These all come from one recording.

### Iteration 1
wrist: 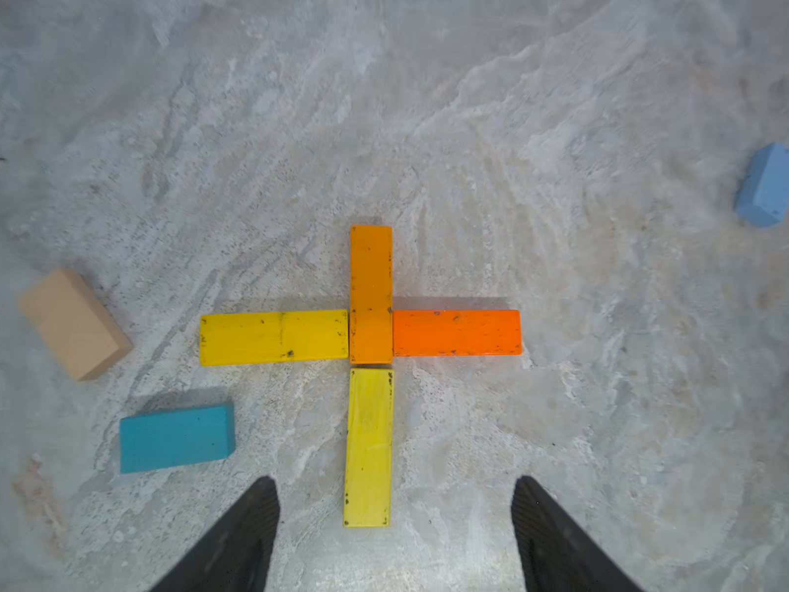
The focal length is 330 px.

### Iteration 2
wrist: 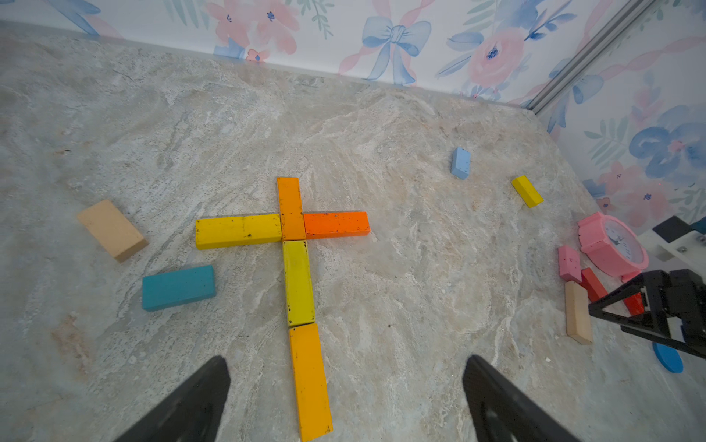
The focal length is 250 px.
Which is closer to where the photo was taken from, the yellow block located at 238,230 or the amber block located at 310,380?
amber block
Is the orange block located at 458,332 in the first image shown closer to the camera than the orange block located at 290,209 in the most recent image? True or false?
true
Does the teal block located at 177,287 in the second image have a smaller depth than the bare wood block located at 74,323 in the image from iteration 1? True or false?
false
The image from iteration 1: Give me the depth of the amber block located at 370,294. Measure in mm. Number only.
216
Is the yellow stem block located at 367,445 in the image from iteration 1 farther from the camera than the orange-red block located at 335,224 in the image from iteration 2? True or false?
false
